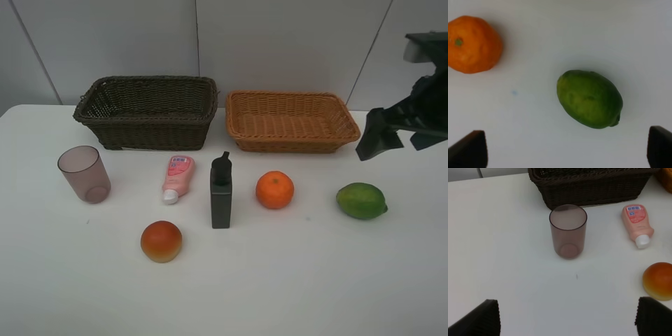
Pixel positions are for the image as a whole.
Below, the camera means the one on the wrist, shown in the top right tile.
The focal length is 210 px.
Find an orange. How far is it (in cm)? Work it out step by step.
Position in the image: (474, 43)
Edges: (475, 17), (475, 72)
Size in the image = 72 − 17 = 55 px
Physical size ≈ 6.5 cm
Depth = focal length × physical size ÷ size in the image = 210 × 6.5 ÷ 55 = 24.8 cm
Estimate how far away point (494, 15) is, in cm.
29.4
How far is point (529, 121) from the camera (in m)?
0.294
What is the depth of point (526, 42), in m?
0.293
